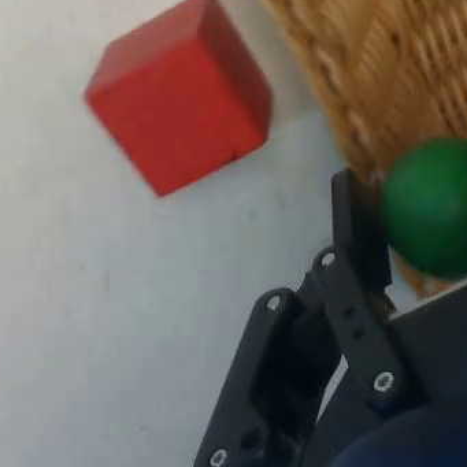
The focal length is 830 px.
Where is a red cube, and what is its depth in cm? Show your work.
Location: (178, 91)
Opposite edges: (140, 28), (221, 166)
Size in pixels = √((221 − 140)² + (166 − 28)²) = 160 px
True size ≈ 6.2 cm
Depth = focal length × true size ÷ size in pixels = 830 × 6.2 ÷ 160 = 32.2 cm
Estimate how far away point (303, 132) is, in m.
0.36
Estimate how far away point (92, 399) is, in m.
0.46
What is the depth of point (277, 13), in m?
0.27
